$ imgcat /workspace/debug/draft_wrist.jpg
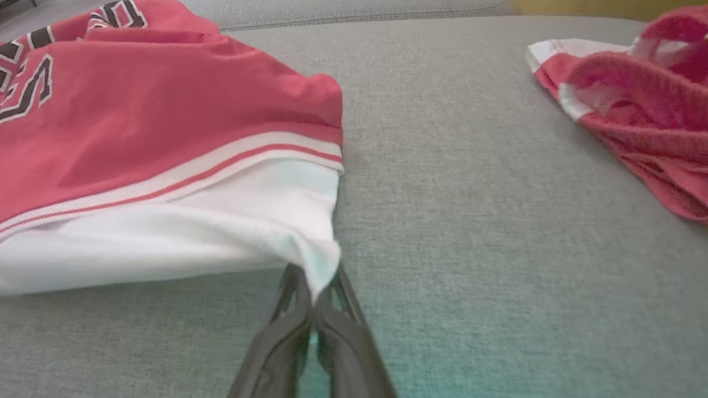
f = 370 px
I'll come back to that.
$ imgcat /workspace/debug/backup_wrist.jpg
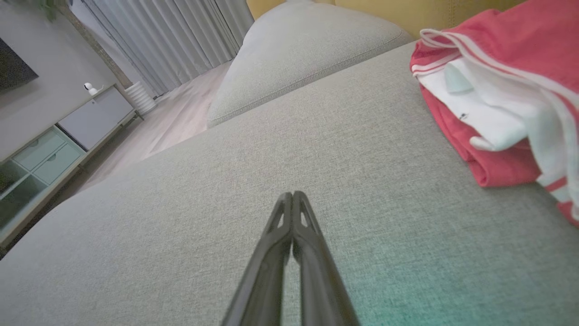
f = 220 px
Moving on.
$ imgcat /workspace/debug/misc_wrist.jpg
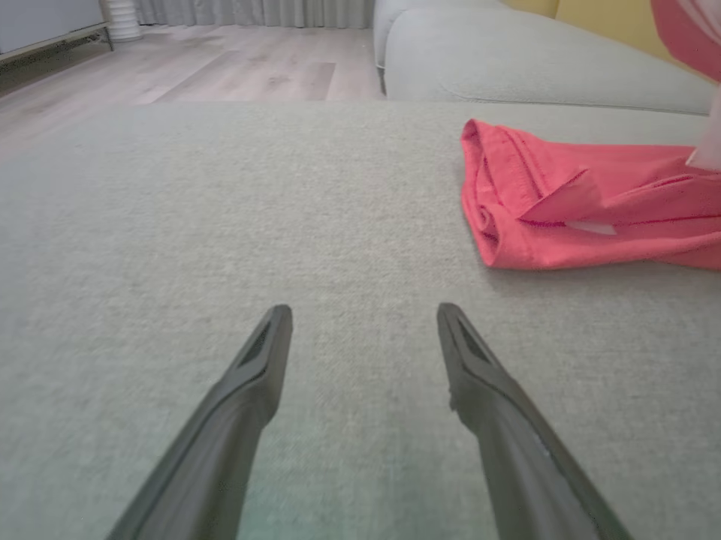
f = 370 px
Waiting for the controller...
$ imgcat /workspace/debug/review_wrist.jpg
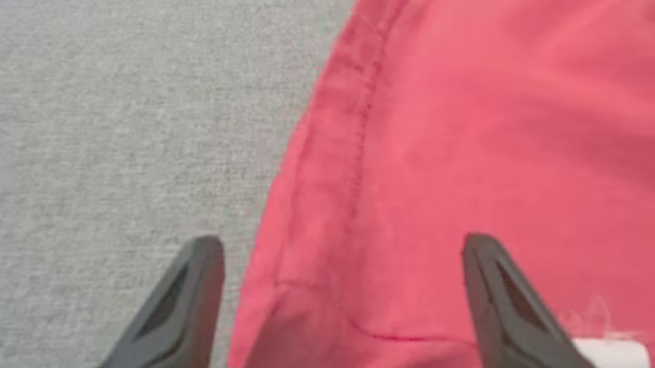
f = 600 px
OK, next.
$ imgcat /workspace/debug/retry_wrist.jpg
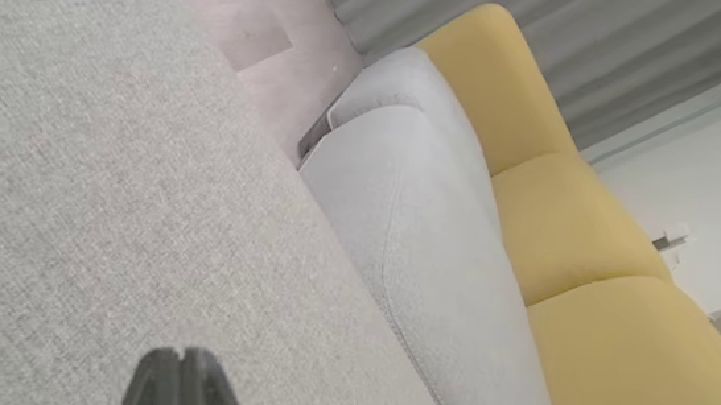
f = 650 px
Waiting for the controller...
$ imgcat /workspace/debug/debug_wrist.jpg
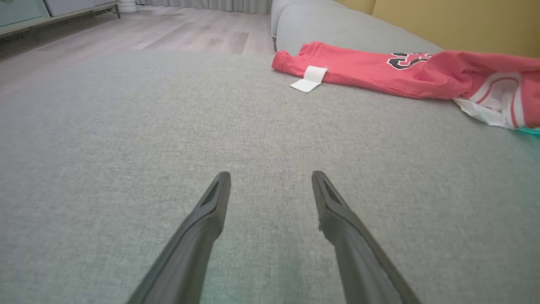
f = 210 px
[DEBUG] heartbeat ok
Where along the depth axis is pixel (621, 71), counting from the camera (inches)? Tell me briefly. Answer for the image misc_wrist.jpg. Measured from the camera, pixel (621, 71) is 23.8 inches away.
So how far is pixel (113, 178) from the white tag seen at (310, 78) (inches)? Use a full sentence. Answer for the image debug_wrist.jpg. The actual distance between pixel (113, 178) and the white tag seen at (310, 78) is close to 9.2 inches.
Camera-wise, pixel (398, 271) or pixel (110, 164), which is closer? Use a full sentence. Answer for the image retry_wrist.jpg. Between pixel (398, 271) and pixel (110, 164), the one closer to the camera is pixel (110, 164).
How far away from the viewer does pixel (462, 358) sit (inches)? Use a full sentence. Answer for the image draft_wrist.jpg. The distance between the camera and pixel (462, 358) comes out to 4.6 inches.
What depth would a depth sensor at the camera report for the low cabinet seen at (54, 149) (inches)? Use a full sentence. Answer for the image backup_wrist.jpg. The camera is separated from the low cabinet seen at (54, 149) by 67.4 inches.
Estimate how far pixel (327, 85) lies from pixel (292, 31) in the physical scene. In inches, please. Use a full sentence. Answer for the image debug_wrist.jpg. In the real scene, pixel (292, 31) and pixel (327, 85) are separated by 28.9 inches, point to point.
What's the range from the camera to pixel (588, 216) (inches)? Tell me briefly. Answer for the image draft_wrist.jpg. The camera sees pixel (588, 216) at a depth of 6.3 inches.
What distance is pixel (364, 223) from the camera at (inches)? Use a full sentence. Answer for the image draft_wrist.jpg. Relative to the camera, pixel (364, 223) sits at a depth of 6.0 inches.
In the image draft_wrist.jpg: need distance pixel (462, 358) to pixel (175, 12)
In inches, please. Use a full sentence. In the real scene, pixel (462, 358) and pixel (175, 12) are separated by 10.2 inches, point to point.
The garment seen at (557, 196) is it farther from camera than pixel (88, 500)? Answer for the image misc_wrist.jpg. yes
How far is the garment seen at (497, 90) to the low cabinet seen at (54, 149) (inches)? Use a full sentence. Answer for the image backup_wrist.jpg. From the garment seen at (497, 90) to the low cabinet seen at (54, 149) it is 101.1 inches.
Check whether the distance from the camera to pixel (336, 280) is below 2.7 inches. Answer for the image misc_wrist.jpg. no
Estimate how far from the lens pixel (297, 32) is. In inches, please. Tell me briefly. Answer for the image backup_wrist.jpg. Pixel (297, 32) lies at roughly 28.0 inches from the camera.
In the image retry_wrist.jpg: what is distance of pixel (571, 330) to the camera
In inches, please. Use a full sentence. Seen from the camera, pixel (571, 330) lies at a depth of 62.0 inches.
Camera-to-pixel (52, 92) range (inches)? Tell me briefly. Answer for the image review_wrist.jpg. Along the camera's viewing axis, pixel (52, 92) is 7.8 inches out.
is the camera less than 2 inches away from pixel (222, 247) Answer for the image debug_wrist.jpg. no
